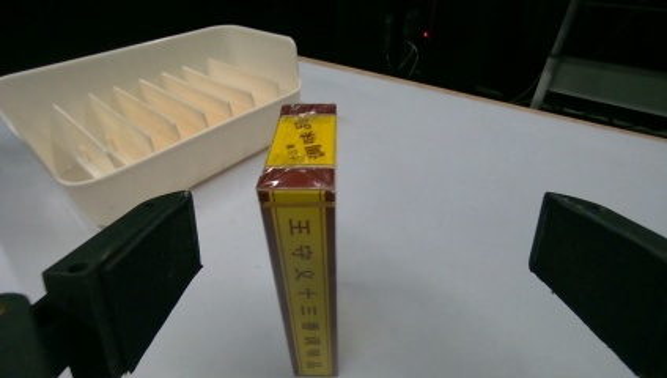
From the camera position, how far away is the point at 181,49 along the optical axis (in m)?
0.370

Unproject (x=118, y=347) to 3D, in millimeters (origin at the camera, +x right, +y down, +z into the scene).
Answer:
(-39, 29, 62)

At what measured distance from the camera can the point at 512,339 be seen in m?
0.192

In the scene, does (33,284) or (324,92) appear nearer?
(33,284)

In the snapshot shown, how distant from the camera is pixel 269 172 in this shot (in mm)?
104

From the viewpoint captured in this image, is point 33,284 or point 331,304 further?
point 33,284

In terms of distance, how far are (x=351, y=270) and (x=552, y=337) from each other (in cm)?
12.2

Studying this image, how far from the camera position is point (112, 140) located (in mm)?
333

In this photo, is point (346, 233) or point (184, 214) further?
point (346, 233)

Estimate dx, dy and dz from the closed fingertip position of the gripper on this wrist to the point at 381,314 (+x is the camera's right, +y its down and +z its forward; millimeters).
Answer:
(20, 69, 93)

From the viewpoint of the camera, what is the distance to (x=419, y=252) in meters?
0.242

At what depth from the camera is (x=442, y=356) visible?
185 millimetres

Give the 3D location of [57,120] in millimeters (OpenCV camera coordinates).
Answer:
(-252, -62, 310)

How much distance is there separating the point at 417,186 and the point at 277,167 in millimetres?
213

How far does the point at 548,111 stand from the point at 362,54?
846 mm

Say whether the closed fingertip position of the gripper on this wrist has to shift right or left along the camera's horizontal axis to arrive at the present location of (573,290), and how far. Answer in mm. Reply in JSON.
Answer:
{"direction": "right", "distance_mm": 47}

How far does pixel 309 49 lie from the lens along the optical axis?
145.8cm

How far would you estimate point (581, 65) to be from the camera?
133.1cm

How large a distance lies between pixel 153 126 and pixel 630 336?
330mm

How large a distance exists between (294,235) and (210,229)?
17.6 centimetres

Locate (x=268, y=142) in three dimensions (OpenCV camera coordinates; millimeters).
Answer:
(-64, -46, 339)

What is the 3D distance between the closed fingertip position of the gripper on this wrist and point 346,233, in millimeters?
148

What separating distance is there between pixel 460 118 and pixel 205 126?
277mm

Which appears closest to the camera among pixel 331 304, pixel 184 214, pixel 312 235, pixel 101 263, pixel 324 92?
pixel 101 263

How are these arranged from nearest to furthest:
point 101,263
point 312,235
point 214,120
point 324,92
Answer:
point 101,263, point 312,235, point 214,120, point 324,92

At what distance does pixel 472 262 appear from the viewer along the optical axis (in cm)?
23.4

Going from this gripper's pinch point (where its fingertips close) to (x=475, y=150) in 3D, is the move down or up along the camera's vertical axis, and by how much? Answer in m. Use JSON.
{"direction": "up", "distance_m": 0.045}
